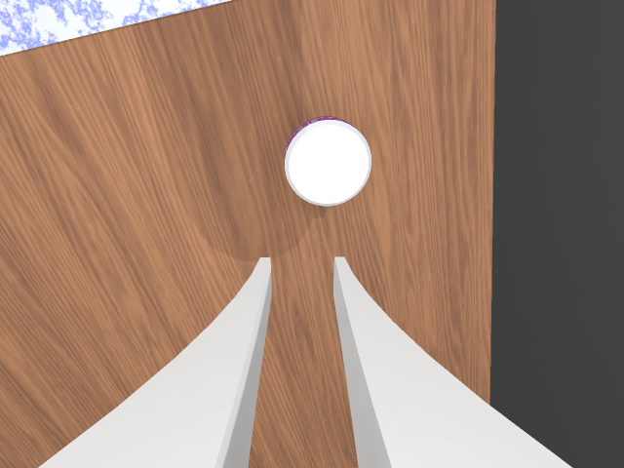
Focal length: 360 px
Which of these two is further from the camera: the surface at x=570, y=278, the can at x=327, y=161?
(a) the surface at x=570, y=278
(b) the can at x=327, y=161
a

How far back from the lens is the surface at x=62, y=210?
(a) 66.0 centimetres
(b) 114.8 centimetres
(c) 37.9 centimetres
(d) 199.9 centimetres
c

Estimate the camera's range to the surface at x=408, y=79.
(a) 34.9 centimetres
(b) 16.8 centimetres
a

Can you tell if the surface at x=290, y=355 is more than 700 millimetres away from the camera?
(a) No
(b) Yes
a

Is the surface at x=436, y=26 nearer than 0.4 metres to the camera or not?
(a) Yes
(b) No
a

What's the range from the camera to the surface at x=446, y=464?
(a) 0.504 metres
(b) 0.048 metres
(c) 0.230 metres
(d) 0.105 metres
b

